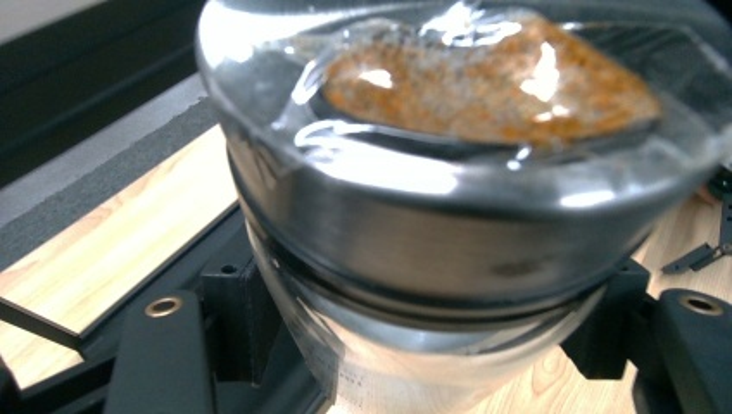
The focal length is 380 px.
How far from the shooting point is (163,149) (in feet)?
4.367

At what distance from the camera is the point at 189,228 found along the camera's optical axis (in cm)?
37.1

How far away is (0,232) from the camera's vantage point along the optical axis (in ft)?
3.747

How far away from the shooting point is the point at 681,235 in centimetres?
34.2

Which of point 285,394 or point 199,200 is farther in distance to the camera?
point 199,200

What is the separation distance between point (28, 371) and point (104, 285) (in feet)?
0.260

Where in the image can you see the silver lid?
(449, 225)

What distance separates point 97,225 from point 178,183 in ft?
0.285

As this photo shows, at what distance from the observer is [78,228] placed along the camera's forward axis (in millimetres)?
378

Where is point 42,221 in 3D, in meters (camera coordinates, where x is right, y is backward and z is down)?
(-1.009, -1.157, 0.044)

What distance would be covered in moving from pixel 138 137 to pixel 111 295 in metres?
1.263

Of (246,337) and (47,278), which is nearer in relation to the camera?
(246,337)

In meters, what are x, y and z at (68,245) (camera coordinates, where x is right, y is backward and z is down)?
(-0.294, -0.366, 0.038)

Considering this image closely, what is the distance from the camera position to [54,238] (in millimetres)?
371

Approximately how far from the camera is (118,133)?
4.594ft

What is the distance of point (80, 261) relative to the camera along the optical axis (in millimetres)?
355

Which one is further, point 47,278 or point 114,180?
point 114,180

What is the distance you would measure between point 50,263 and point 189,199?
136 millimetres
